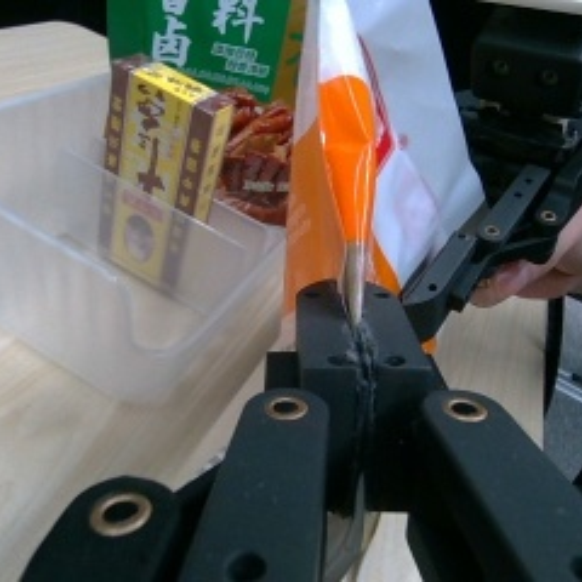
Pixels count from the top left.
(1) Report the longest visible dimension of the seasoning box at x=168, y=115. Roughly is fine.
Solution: 12 centimeters
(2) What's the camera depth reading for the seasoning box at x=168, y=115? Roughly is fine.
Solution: 26 centimeters
